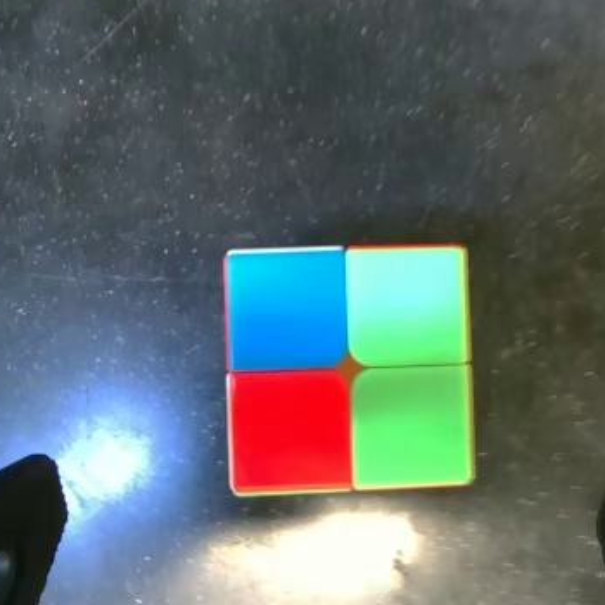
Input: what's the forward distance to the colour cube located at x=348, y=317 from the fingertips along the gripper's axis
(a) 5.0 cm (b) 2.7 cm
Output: (b) 2.7 cm
